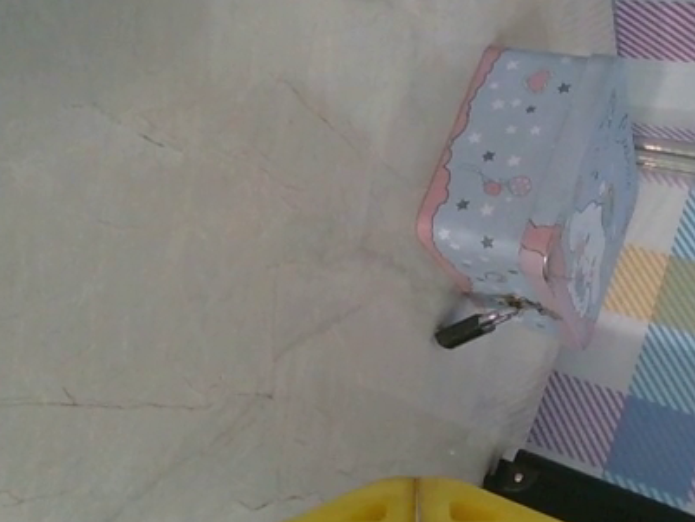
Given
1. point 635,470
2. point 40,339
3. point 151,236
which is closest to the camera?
point 40,339

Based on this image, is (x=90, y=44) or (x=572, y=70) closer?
(x=90, y=44)

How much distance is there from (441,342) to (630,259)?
484mm

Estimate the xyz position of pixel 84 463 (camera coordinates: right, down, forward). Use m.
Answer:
(-0.080, 0.062, 0.216)

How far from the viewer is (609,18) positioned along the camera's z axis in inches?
22.86

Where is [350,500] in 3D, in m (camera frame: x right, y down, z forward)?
(0.001, 0.029, 0.082)

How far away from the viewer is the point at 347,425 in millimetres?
353

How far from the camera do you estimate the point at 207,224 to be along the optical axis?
0.233 metres

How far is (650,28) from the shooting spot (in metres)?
0.638

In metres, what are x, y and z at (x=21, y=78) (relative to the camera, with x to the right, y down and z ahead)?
(-0.077, -0.044, 0.169)

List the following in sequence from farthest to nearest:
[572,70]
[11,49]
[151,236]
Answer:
[572,70], [151,236], [11,49]

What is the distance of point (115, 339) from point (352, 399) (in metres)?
0.164

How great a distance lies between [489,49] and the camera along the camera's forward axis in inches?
15.08

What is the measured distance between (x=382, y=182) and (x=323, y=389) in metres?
0.101

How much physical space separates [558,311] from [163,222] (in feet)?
0.806

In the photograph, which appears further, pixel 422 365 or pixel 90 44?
pixel 422 365

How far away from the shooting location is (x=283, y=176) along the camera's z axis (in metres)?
0.261

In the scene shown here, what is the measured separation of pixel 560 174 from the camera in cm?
33.2

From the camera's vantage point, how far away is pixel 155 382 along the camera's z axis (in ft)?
0.759

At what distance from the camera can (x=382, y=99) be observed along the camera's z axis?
0.304 metres

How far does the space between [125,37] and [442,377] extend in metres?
0.321

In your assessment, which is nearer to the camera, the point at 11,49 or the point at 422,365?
the point at 11,49

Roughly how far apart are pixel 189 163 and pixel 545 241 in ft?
0.586
